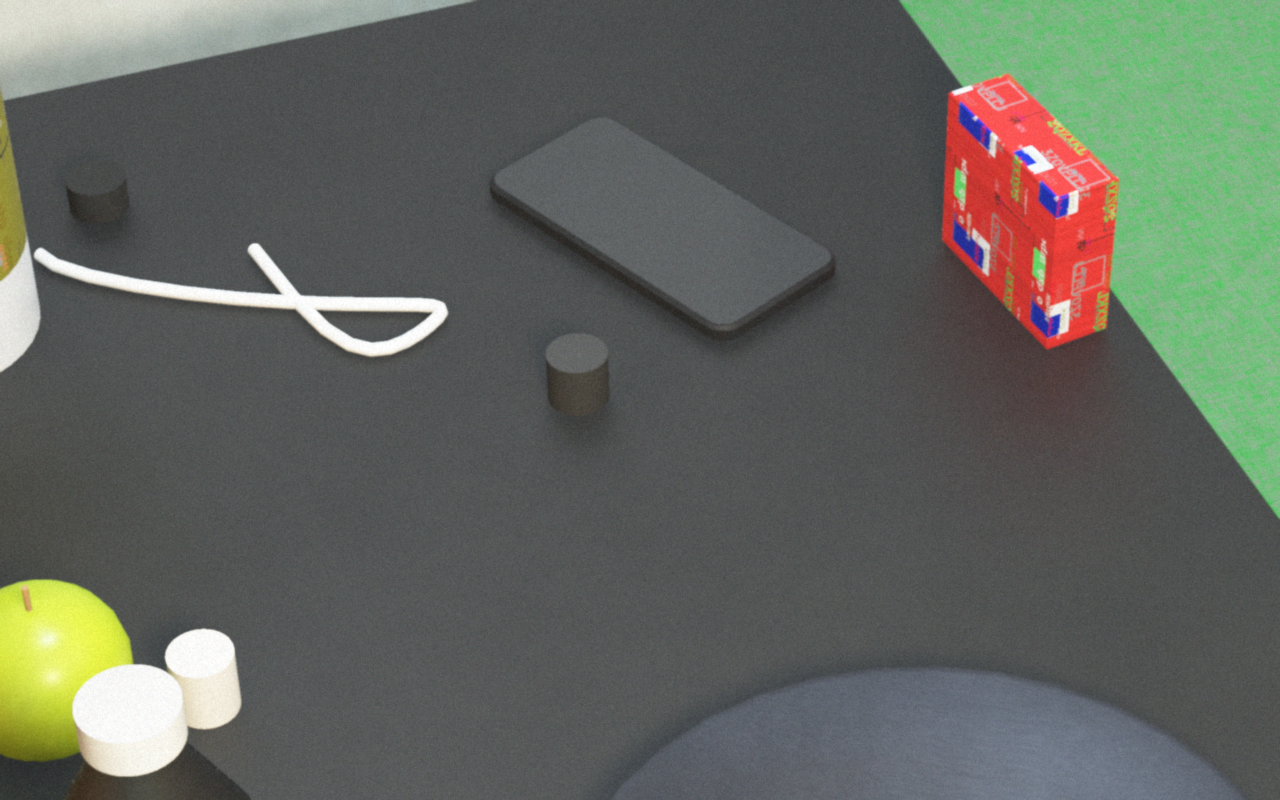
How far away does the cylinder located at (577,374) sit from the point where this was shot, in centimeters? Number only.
129

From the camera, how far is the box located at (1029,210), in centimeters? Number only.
131

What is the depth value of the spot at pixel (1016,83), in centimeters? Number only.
134

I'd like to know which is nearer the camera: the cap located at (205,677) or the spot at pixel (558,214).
cap located at (205,677)

